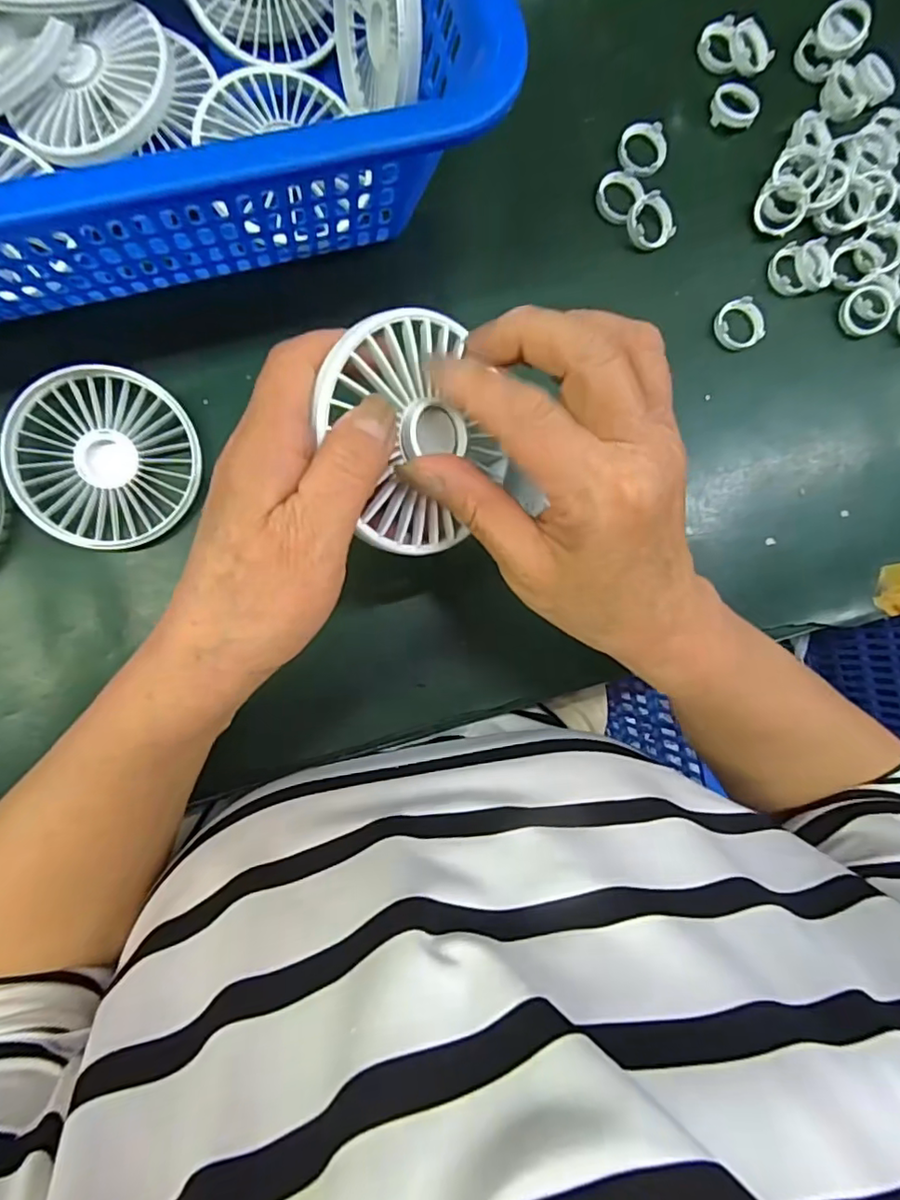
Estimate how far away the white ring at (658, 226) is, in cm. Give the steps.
Edge pixels: (637, 199), (661, 248)
Actual span ≈ 3.1 cm
Apparent span = √((661 - 637)² + (248 - 199)²) = 55 px
Focal length ≈ 590 px
Distance from the camera = focal length · actual span / apparent span = 590 · 3.1 / 55 = 33.3 cm
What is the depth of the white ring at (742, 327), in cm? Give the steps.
Edge pixels: (738, 298), (738, 352)
Actual span ≈ 3.1 cm
Apparent span = 352 - 298 = 54 px
Distance from the camera = focal length · actual span / apparent span = 590 · 3.1 / 54 = 33.9 cm
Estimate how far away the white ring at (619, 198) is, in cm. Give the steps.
Edge pixels: (633, 175), (603, 220)
Actual span ≈ 3.0 cm
Apparent span = √((633 - 603)² + (220 - 175)²) = 54 px
Distance from the camera = focal length · actual span / apparent span = 590 · 3.0 / 54 = 32.8 cm
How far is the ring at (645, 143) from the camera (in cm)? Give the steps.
Edge pixels: (642, 121), (642, 178)
Actual span ≈ 3.3 cm
Apparent span = 178 - 121 = 57 px
Distance from the camera = focal length · actual span / apparent span = 590 · 3.3 / 57 = 34.2 cm
